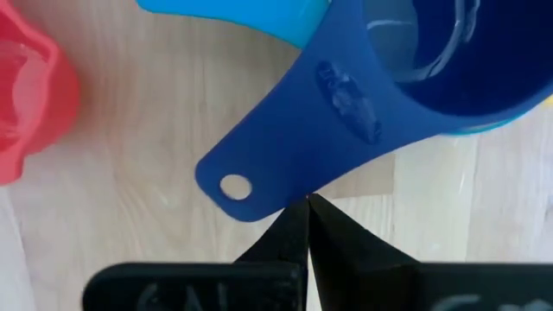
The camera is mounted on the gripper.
the dark blue plastic measuring cup at pixel column 433, row 60 depth from viewpoint: 0.117 m
camera depth of the point at column 238, row 277: 0.036 m
real distance the dark blue plastic measuring cup at pixel column 433, row 60 to the point at column 131, row 82: 0.130 m
sensor-to-point at column 395, row 176 distance: 0.145 m
distance camera to the point at column 187, row 203: 0.136 m
the point at column 60, row 280 observed depth: 0.136 m
camera depth of the point at column 497, row 238: 0.158 m
depth margin the point at column 462, row 241 over the point at column 131, row 82: 0.034 m
